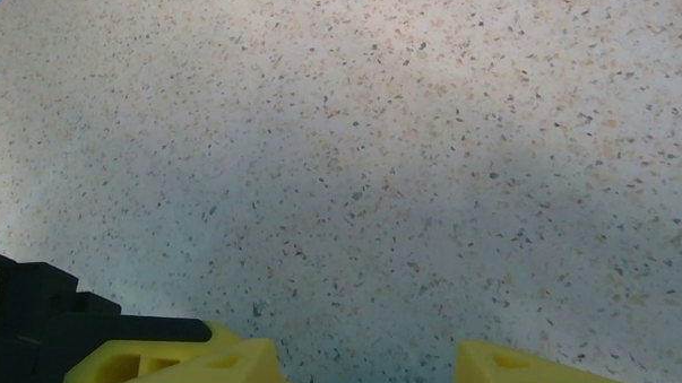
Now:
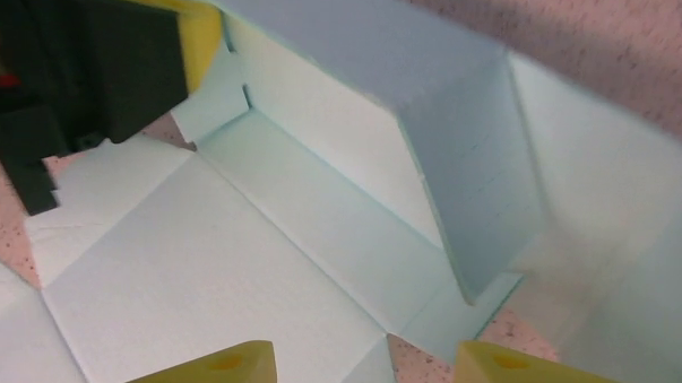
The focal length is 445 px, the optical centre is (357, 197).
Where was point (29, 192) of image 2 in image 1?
moved
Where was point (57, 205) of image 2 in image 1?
out of view
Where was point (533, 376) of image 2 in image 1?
on the gripper
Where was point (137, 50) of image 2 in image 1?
out of view
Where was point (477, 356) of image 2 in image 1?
on the gripper
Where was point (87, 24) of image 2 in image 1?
out of view
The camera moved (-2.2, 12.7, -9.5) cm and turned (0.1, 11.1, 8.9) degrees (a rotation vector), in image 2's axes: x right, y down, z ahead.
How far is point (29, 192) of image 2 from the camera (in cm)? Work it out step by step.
Same point in image 1: it moved, so can't triangulate
Depth by eye ≈ 14.4 cm
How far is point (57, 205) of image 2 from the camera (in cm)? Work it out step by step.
Same point in image 1: out of view, so can't triangulate
Depth by eye ≈ 15.3 cm
